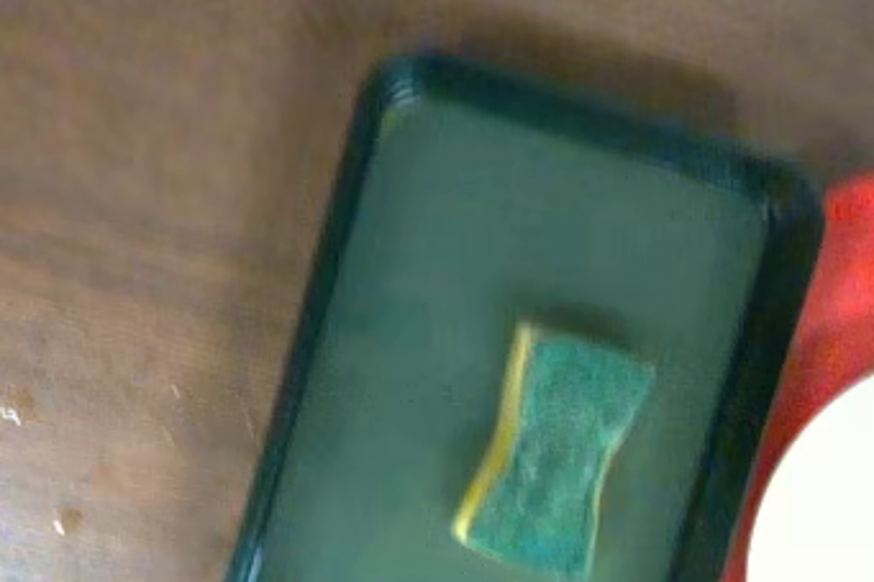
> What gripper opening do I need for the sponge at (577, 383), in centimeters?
4.7 centimeters.
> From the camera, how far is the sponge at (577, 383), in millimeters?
333 millimeters.
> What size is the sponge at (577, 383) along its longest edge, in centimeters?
9.4 centimeters.
